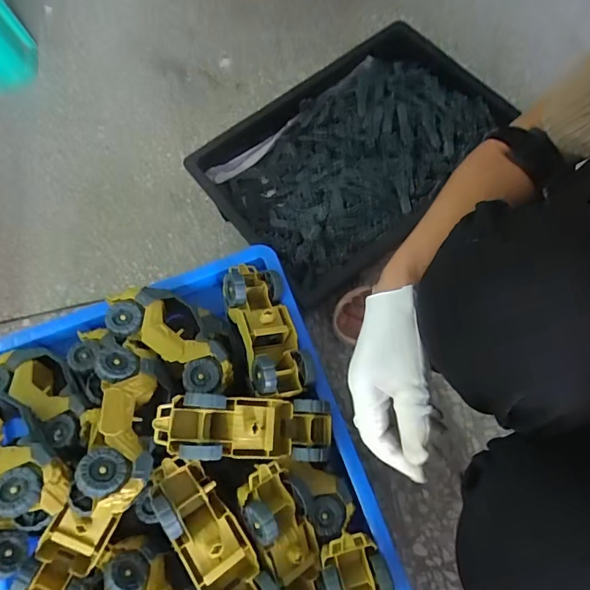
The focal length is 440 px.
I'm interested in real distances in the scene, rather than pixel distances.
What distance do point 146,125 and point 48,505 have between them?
57.9 centimetres

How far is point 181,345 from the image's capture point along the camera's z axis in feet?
1.580

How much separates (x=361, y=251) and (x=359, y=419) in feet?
1.048

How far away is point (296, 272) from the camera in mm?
615

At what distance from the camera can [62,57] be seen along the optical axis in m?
0.753

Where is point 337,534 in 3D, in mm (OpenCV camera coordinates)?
(43, 246, 456)

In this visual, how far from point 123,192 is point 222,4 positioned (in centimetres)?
37.1

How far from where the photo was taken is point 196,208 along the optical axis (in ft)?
2.326

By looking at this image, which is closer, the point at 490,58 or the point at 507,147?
the point at 507,147

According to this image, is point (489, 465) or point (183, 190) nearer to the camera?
point (489, 465)

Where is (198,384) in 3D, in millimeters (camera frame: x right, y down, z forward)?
(-102, 94, 466)

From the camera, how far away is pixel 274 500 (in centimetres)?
46.0

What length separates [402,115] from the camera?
2.060ft

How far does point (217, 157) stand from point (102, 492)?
0.466 m

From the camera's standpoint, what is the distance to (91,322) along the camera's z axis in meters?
0.545

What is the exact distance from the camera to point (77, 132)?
2.448 feet

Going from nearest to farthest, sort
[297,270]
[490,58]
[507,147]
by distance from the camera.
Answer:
[507,147], [297,270], [490,58]

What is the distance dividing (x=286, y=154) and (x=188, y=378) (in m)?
0.397

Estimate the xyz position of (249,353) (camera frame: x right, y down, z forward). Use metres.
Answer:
(-0.050, 0.064, 0.486)

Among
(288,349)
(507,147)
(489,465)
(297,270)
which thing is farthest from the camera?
(297,270)

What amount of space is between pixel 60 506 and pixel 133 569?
3.76 inches

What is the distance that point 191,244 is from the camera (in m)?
0.698

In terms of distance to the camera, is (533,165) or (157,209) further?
(157,209)
